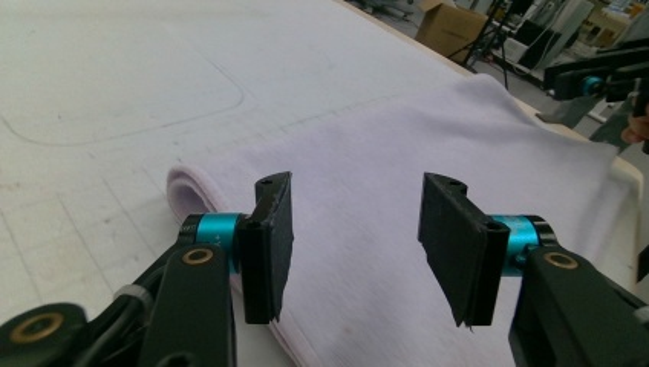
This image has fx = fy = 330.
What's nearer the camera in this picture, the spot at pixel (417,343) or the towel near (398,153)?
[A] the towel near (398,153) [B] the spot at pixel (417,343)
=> [B] the spot at pixel (417,343)
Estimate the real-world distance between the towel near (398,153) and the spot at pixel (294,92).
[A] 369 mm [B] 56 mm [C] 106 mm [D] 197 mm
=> [C] 106 mm
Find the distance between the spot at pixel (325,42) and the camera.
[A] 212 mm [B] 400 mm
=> [B] 400 mm
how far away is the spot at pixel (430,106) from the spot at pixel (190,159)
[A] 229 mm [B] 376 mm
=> [A] 229 mm
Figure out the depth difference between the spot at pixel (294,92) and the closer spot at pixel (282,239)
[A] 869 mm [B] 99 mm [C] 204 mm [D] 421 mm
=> [C] 204 mm
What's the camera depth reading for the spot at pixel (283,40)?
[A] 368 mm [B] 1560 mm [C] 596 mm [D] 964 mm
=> [A] 368 mm
